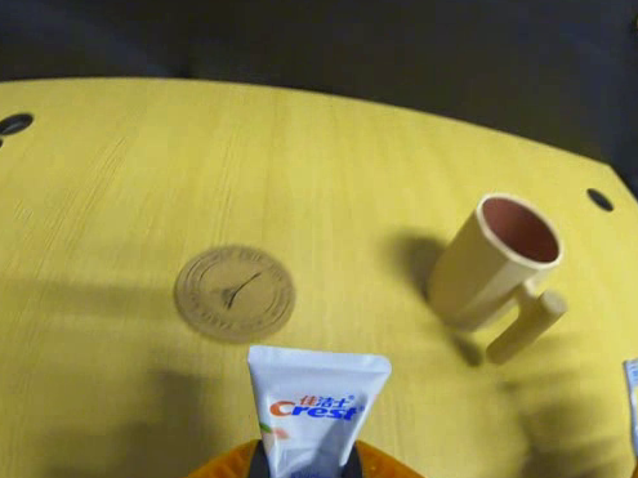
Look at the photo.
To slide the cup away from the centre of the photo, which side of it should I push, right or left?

Left.

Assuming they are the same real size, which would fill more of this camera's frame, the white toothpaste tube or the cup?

The white toothpaste tube.

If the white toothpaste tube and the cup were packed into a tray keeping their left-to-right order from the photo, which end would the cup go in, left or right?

Right.

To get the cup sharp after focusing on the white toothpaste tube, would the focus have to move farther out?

Yes.

